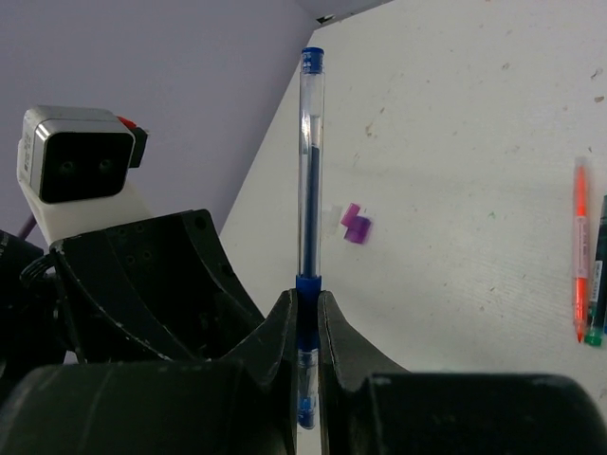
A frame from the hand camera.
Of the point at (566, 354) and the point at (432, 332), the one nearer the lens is the point at (566, 354).
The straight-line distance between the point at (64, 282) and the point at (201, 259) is 2.5 inches.
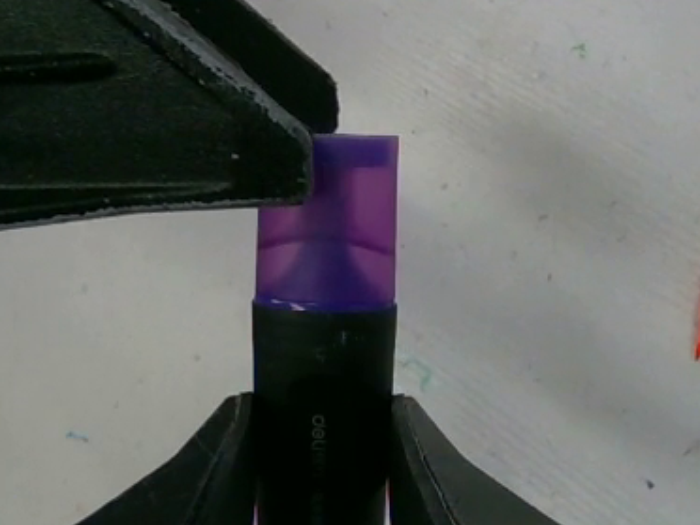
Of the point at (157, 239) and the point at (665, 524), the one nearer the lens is the point at (665, 524).
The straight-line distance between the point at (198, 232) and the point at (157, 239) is 1.1 inches.
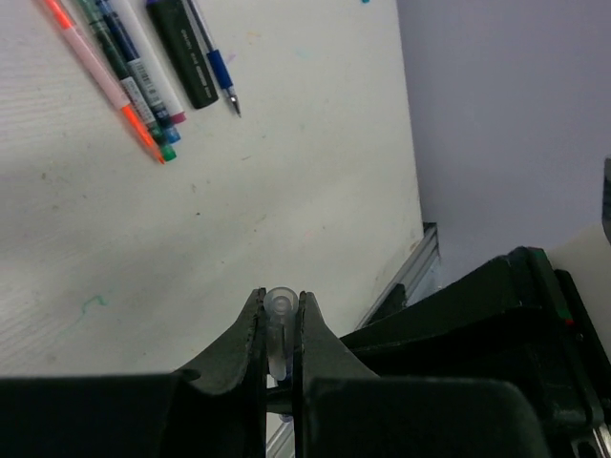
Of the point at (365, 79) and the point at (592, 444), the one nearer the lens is the point at (592, 444).
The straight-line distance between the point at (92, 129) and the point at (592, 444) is 11.0 inches.
